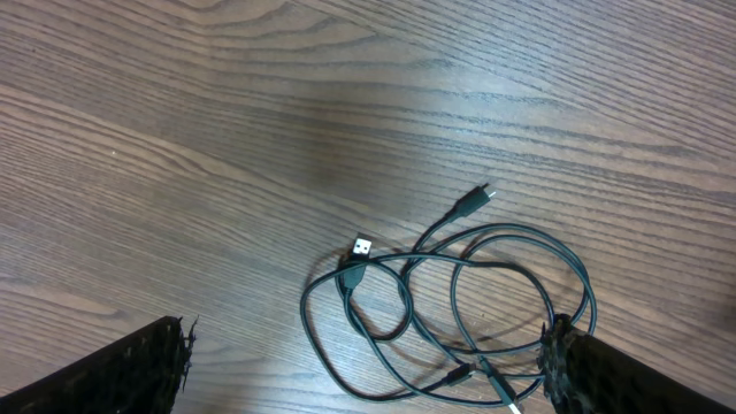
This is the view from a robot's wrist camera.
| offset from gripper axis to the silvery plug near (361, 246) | left 6 millimetres, down 85 millimetres |
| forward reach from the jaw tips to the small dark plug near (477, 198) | 180 millimetres |
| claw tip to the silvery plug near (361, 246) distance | 199 millimetres |
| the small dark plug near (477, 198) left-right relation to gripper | right |
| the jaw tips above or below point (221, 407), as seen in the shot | above |
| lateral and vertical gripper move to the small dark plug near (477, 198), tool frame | right 80 millimetres, down 43 millimetres |
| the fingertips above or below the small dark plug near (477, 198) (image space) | below |
